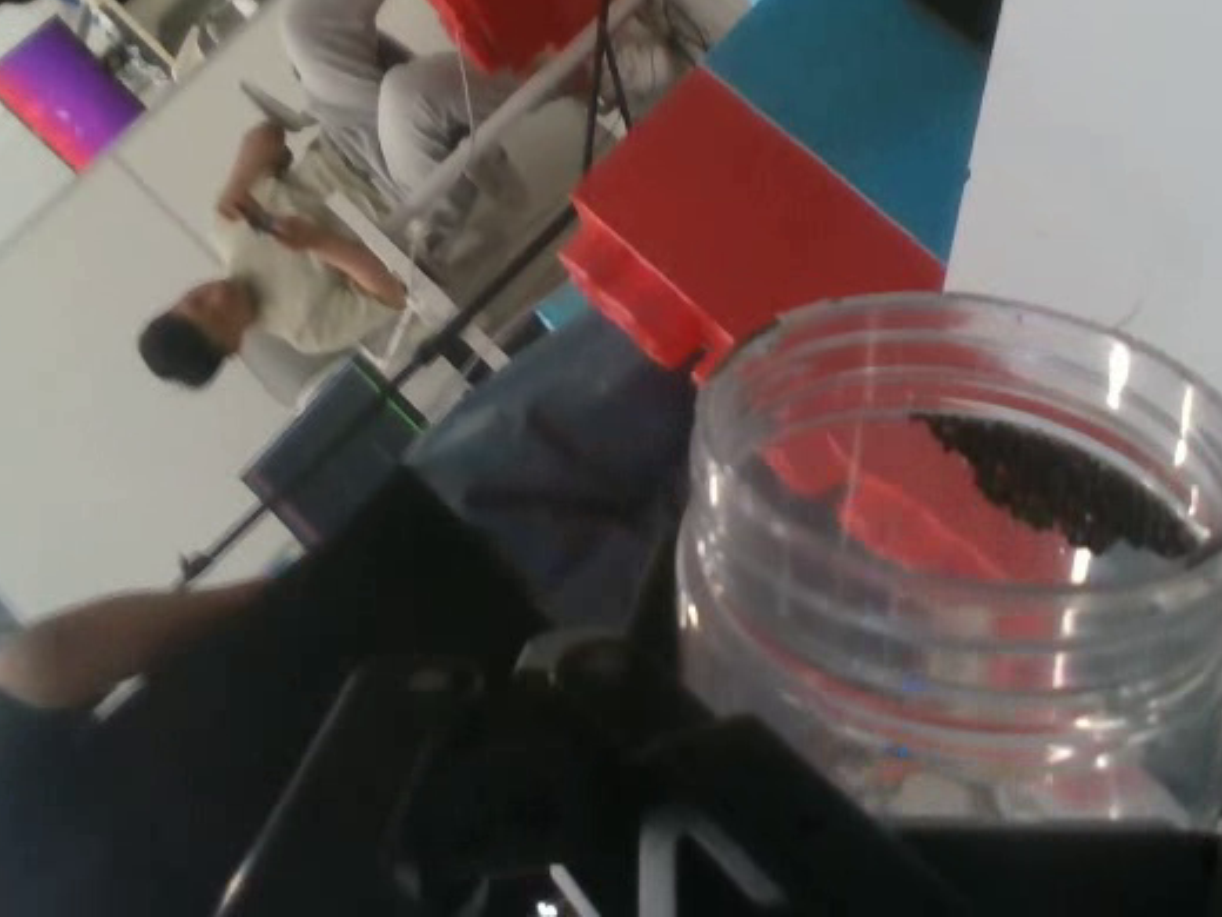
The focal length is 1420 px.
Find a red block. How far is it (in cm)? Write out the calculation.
Location: (720, 229)
Opposite edges: (658, 358), (821, 164)
Span in the image = √((821 - 658)² + (358 - 164)²) = 253 px
Actual span ≈ 19.0 cm
Distance from the camera = focal length × actual span / span in the image = 1420 × 19.0 / 253 = 106.6 cm
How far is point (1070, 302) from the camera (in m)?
0.621
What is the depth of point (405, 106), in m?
2.606
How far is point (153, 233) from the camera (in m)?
3.211
